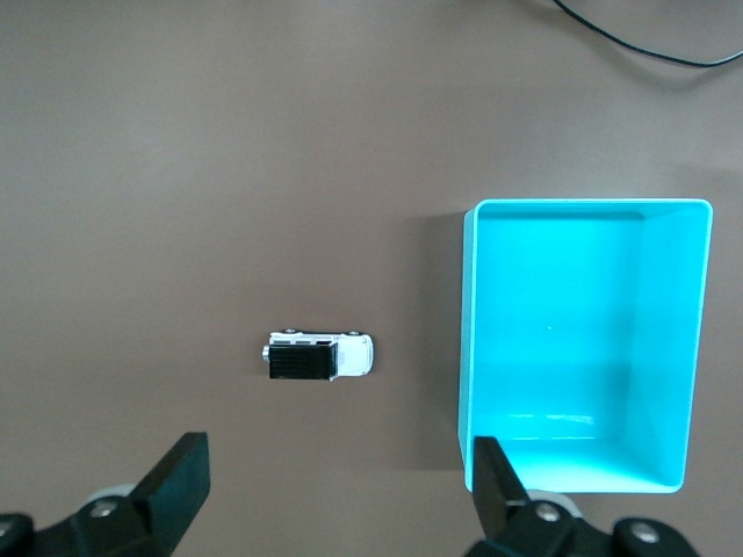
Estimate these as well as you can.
Query: Along the approach vector, what's the offset from the TCP to the bin at 469,349? Tell me briefly.
Result: The bin at 469,349: 31.1 cm.
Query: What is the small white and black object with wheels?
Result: A toy car
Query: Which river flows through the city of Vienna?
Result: The Danube
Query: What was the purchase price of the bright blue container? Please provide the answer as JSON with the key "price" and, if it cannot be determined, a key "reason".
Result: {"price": null, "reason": "The price cannot be determined from the photo."}
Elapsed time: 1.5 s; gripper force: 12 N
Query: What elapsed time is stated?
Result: 1.5 s
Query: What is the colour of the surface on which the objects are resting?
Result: Greyish brown
Query: In which lateral direction, left or right, does the bin at 469,349 sit relative to the gripper? Tell me briefly.
Result: Should be right.
